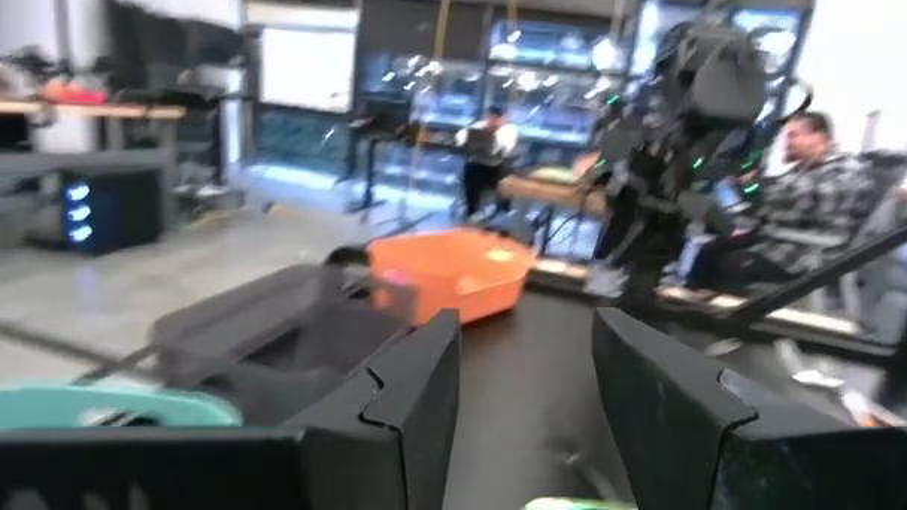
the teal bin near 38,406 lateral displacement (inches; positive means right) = -9.7
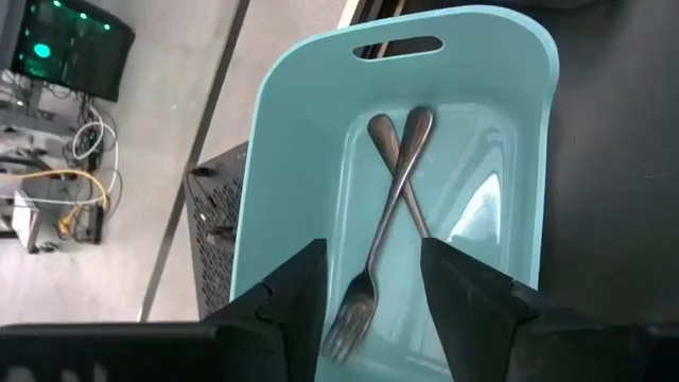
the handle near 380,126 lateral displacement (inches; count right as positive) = 0.6
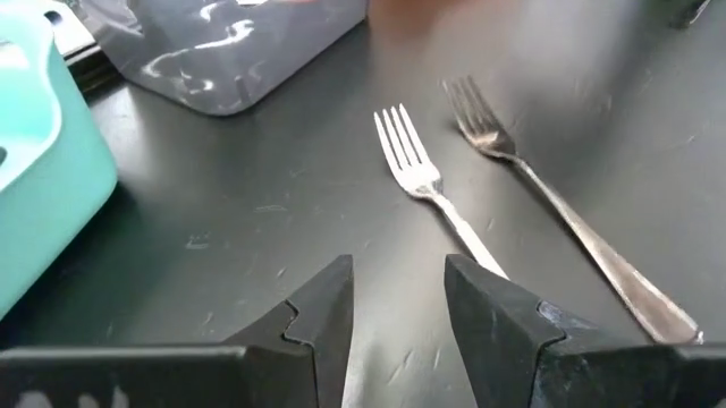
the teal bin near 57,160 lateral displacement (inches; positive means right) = -5.4
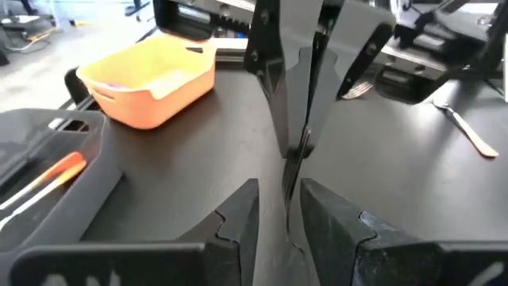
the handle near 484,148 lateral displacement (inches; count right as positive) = 12.1
